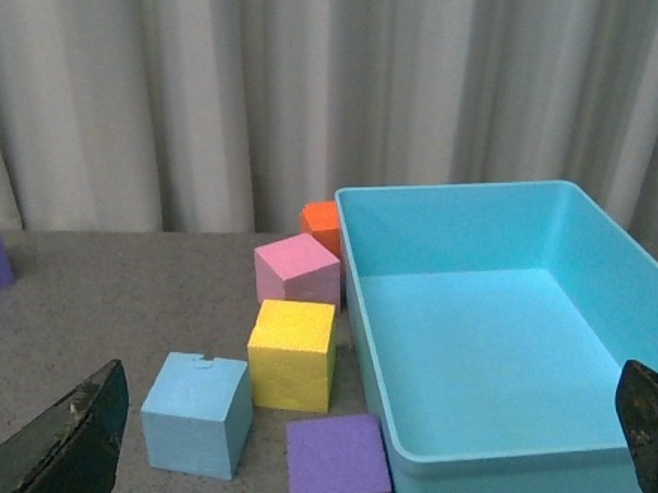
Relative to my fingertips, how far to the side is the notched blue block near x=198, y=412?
8.3 cm left
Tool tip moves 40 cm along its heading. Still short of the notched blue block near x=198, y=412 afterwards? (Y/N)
N
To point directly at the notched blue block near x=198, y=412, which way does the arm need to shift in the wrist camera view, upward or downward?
down
